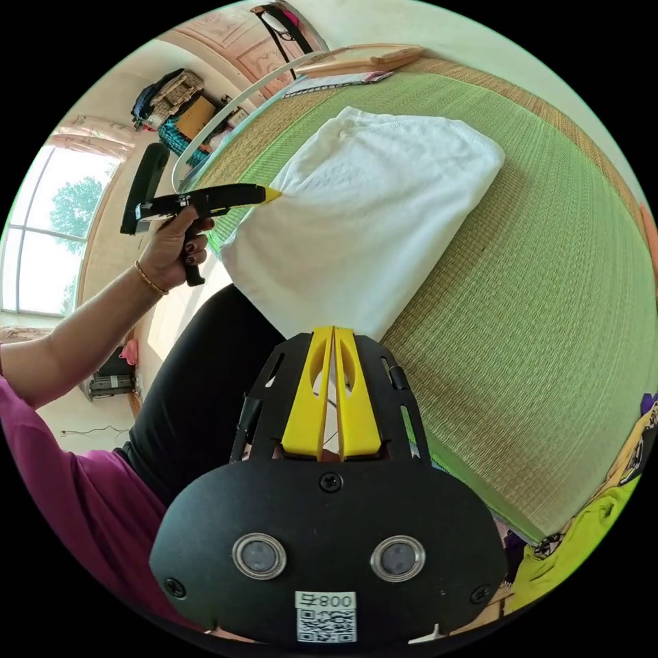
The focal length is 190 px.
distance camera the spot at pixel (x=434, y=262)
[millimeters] About 166 millimeters.
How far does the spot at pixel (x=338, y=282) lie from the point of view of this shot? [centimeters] About 19.8 centimeters.
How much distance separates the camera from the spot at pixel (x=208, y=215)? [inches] About 7.3 inches.
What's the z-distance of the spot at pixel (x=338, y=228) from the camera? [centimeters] About 20.1 centimeters.
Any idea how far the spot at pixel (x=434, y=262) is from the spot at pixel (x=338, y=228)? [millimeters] About 111 millimeters.
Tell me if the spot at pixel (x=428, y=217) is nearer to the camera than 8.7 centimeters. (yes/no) No.
